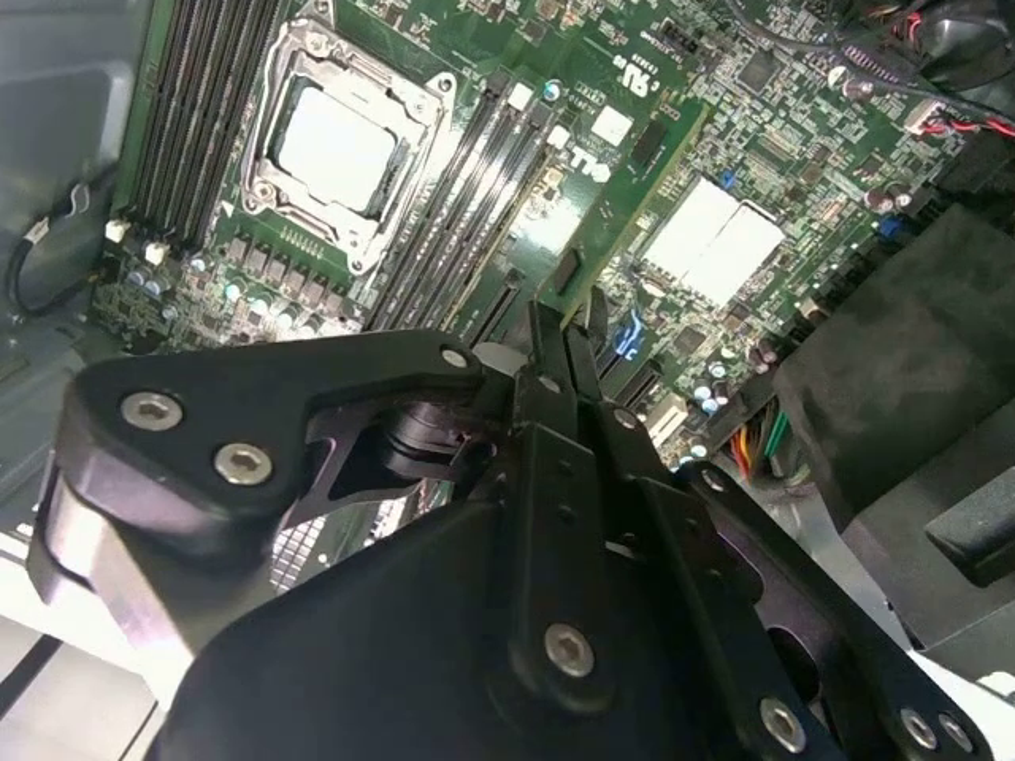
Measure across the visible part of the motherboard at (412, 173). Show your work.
Physical span ~ 32.4 cm
Edges: (131, 116), (846, 262)
Apparent span = sqrt((846 - 131)**2 + (262 - 116)**2) = 730 px
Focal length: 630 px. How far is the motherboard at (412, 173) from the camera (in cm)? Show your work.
Distance from the camera = focal length * physical span / apparent span = 630 * 32.4 / 730 = 28.0 cm
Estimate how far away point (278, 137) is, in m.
0.271
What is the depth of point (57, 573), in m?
0.076
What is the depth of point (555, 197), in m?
0.274
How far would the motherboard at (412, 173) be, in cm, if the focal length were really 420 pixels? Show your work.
Distance from the camera = focal length * physical span / apparent span = 420 * 32.4 / 730 = 18.6 cm
